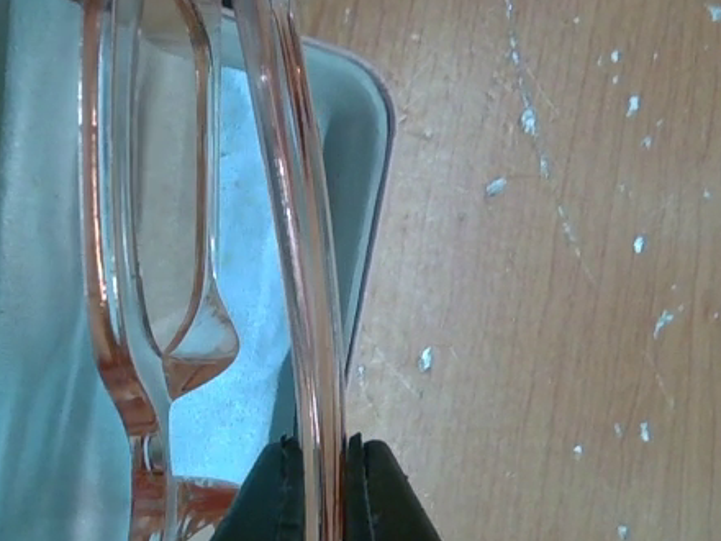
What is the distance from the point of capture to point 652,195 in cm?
19.8

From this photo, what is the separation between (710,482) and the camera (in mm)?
217

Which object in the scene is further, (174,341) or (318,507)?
(174,341)

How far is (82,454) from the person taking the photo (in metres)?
0.119

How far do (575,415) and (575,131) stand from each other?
0.080m

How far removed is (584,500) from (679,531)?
1.75 inches

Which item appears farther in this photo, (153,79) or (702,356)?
(702,356)

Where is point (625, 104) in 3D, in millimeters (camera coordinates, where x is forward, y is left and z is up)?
(190, -77, 49)

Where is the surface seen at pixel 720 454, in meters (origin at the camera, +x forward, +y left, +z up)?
(0.218, -0.117, -0.060)

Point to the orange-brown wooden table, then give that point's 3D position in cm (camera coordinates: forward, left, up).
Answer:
(616,263), at (19.2, -7.4, 0.2)

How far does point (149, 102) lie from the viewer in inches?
4.71

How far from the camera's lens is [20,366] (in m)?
0.112

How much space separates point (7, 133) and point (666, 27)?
7.27 inches

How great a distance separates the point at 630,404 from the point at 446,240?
83 mm

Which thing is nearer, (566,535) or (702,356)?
(566,535)

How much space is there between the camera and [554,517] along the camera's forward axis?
7.33 inches

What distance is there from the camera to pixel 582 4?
181mm

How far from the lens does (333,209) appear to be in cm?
14.8
